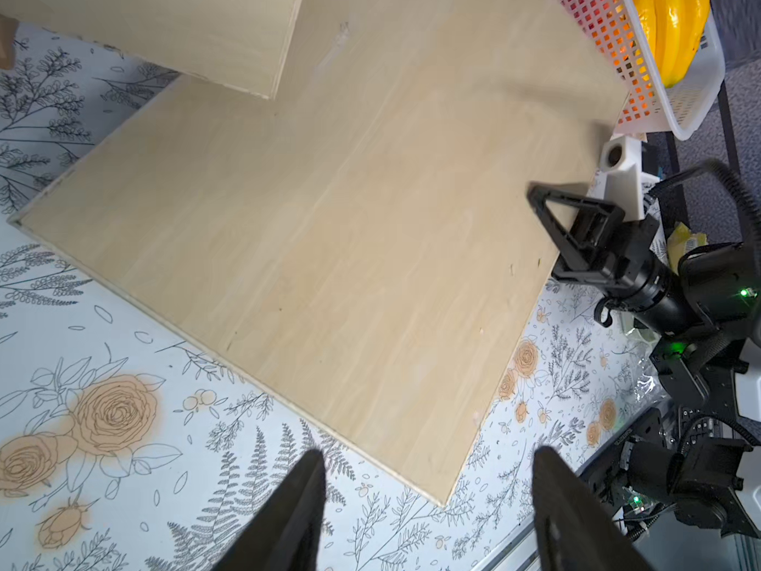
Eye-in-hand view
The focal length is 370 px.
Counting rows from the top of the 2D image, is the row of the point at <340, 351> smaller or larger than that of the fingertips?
Smaller

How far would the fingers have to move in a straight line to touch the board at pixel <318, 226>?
Around 17.0 centimeters

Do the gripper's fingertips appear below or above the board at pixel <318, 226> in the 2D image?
Below

